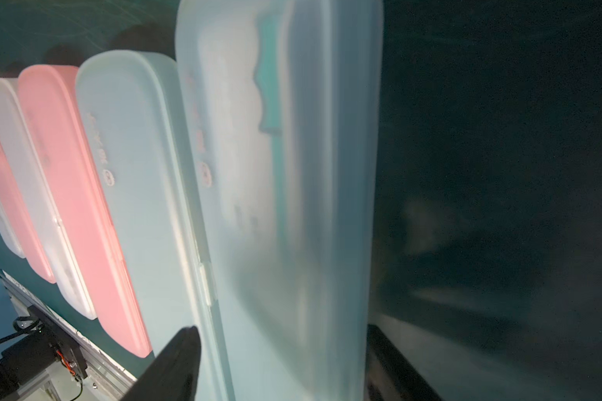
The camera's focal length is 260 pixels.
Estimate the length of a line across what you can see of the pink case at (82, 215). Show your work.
Actual size ~ 21.0 cm
Opposite edges: (43, 65), (116, 341)
Size in pixels = sqrt((116 - 43)**2 + (341 - 65)**2) = 285 px
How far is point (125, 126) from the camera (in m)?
0.13
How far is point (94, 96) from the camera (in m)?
0.13
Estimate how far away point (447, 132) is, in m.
0.07
